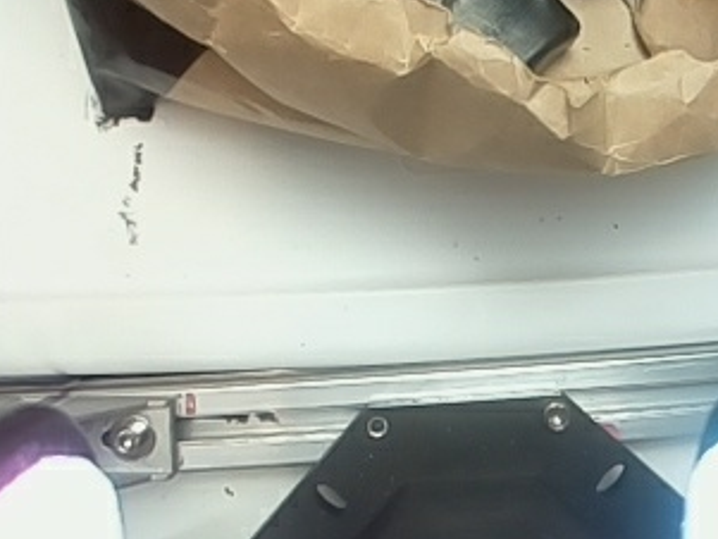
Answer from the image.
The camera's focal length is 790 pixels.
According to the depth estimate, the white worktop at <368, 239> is 28.3 cm from the camera.
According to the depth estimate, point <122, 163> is 28.7 cm from the camera.
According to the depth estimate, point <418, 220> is 28.2 cm from the camera.
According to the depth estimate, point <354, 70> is 17.3 cm from the camera.
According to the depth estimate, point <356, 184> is 28.3 cm from the camera.
